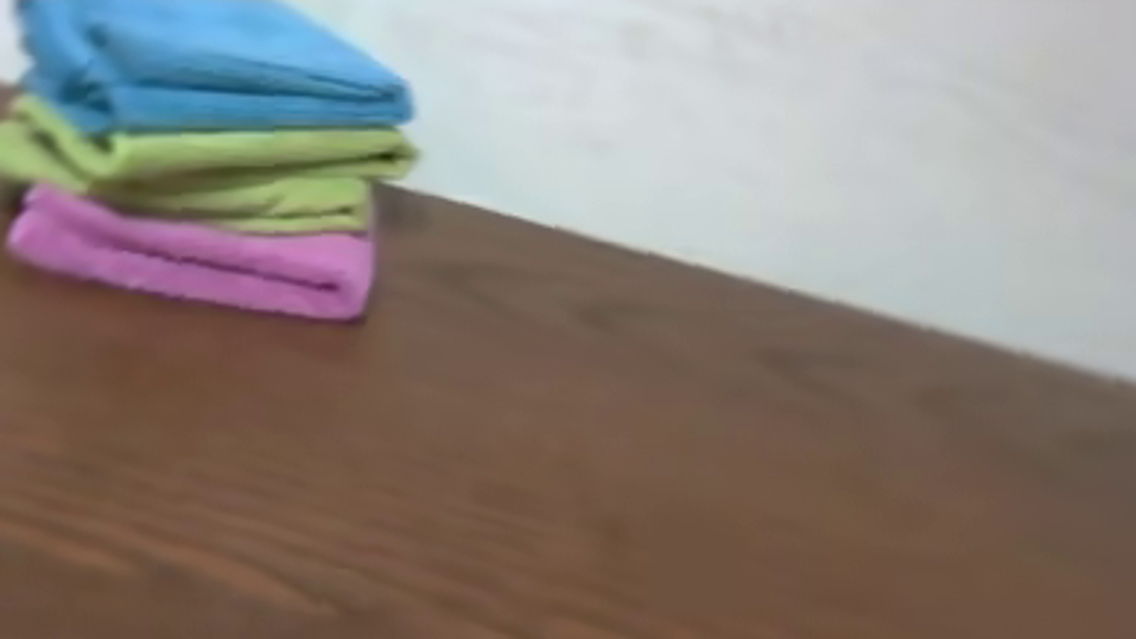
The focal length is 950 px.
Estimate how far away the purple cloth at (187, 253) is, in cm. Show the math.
True size ≈ 15.4 cm
Opposite edges: (13, 226), (370, 283)
Size in pixels = √((370 − 13)² + (283 − 226)²) = 362 px
Distance = focal length × true size / size in pixels = 950 × 15.4 / 362 = 40.4 cm
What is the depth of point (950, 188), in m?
0.629
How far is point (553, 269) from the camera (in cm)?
56.6
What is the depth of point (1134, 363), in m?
0.683
